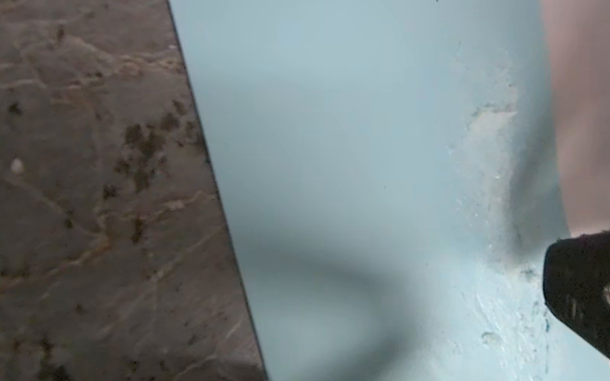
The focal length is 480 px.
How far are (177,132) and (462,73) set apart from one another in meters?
0.07

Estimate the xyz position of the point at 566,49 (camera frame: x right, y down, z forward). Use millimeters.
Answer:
(86, -43, 141)

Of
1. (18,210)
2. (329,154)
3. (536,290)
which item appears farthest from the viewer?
(536,290)

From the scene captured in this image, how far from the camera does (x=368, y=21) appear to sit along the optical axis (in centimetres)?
11.0

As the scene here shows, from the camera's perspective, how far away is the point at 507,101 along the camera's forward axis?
12.9cm

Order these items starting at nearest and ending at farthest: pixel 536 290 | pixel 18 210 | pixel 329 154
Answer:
pixel 18 210
pixel 329 154
pixel 536 290

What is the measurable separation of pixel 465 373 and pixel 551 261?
0.121ft

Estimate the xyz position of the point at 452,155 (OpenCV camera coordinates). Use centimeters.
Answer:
(3.9, -0.9, 12.0)

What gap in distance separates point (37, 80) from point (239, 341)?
0.182ft

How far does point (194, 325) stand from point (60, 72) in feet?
0.15

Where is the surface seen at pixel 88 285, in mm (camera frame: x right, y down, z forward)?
(-35, 14, 89)

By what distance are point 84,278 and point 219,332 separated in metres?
0.03

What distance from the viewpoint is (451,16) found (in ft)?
0.40

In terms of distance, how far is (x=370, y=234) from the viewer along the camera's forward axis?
0.363ft

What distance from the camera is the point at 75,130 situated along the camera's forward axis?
8.8 centimetres

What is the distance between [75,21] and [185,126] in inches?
0.93

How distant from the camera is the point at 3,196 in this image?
0.08 m

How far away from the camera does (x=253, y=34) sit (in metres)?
0.10

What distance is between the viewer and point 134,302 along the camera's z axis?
0.302 ft

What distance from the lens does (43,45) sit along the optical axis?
3.38 inches

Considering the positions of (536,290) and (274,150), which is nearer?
(274,150)

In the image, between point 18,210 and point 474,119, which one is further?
point 474,119

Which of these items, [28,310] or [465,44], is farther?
[465,44]
